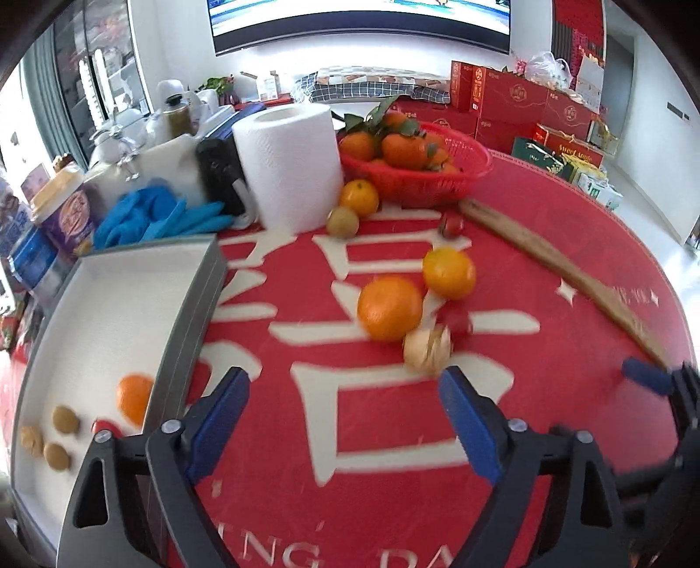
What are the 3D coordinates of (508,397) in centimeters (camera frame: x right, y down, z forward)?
(9.8, 5.9, 13.0)

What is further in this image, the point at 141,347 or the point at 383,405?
the point at 141,347

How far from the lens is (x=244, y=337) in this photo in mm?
167

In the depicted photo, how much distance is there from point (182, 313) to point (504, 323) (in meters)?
0.207

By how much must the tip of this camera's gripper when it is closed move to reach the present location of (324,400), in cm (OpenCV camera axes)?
(-1.0, 2.1, 1.0)

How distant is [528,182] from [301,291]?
34.3 centimetres

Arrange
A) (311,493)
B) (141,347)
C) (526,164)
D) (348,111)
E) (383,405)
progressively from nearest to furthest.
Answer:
(311,493)
(383,405)
(141,347)
(526,164)
(348,111)

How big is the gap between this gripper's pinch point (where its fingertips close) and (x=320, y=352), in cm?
3.1

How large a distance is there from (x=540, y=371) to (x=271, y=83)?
1769 millimetres

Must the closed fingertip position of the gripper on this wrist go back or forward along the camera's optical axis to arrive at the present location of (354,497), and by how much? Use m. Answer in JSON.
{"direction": "back", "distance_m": 0.023}

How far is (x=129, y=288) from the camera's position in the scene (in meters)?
0.198

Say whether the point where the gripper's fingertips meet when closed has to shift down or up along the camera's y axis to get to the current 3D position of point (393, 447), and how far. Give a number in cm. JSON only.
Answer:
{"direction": "down", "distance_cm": 4.2}

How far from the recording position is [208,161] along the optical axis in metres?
0.198

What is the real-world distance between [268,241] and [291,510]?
20.1 cm

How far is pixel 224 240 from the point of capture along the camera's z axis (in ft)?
0.754

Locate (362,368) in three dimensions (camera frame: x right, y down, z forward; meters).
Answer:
(0.010, 0.040, 0.150)

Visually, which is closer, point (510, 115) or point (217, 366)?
point (217, 366)

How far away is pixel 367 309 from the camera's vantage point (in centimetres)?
14.4

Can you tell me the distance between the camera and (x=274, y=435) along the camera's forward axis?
0.129m

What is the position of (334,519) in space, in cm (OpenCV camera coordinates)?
(-0.5, 11.0, 10.0)

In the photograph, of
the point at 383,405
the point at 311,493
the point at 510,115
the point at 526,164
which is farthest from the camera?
the point at 510,115

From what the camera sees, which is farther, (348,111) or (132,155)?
(348,111)

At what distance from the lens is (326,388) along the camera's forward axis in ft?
0.473

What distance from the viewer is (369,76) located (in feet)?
3.472

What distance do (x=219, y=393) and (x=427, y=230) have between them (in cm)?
20.1

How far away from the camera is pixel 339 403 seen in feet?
0.456
